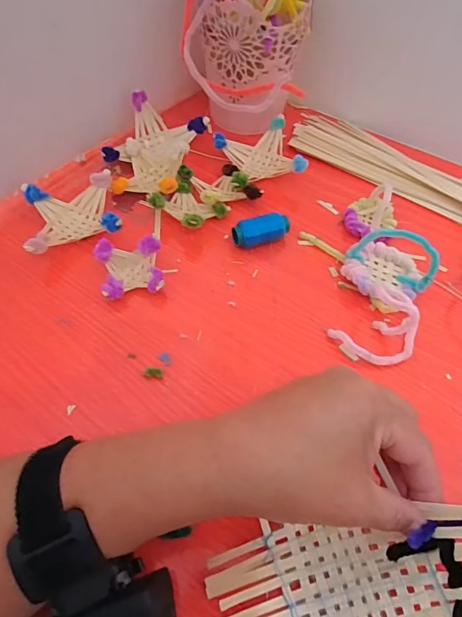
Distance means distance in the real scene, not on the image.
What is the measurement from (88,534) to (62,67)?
43.3 cm

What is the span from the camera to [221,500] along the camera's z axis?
0.18 metres

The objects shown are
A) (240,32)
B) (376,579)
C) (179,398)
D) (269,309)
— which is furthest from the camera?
(240,32)

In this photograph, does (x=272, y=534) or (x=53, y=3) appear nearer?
(x=272, y=534)

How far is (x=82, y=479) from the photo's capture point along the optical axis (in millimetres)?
190

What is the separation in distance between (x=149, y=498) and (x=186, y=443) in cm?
2.8

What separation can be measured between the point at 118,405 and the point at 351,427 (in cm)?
18.1

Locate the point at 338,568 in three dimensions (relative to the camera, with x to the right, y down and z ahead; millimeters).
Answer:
(63, 152, 238)

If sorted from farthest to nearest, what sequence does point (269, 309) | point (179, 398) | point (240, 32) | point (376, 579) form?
1. point (240, 32)
2. point (269, 309)
3. point (179, 398)
4. point (376, 579)

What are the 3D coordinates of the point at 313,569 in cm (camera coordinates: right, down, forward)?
(4.9, 15.4, 24.0)

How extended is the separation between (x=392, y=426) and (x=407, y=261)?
230 mm

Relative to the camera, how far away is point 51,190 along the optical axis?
0.43m

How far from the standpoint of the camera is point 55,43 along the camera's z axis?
39.9 centimetres

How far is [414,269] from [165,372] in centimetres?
24.7

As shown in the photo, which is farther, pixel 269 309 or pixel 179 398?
pixel 269 309

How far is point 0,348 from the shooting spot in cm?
32.6

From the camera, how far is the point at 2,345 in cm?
32.8

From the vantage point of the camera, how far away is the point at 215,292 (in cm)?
36.7

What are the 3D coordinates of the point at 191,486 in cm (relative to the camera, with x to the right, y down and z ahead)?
(-1.8, 8.0, 18.2)

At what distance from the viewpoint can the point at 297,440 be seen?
7.35 inches

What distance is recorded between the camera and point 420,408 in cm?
31.4

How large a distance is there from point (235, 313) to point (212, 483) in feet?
0.62

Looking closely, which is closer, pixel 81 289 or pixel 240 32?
pixel 81 289
